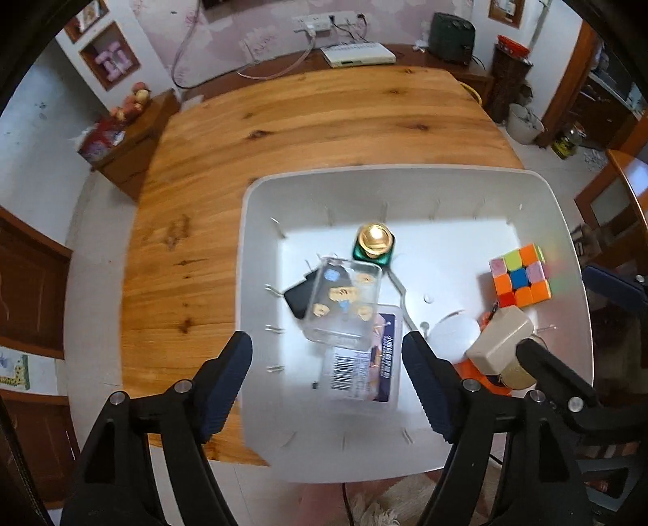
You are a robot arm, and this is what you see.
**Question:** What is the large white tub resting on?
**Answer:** The white tub is resting on a wooden table.

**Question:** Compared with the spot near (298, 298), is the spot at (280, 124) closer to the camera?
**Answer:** No.

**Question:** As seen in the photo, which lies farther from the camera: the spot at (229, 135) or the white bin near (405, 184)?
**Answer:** The spot at (229, 135).

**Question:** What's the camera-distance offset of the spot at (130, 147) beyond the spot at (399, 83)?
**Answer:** 42.4 cm.

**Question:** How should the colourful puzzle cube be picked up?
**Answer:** Grip it gently by two opposite sides so its layers don't twist, and lift it clear of the items beside it.

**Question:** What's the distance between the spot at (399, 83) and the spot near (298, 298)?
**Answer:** 44.0 cm.

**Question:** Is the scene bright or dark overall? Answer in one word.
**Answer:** Bright

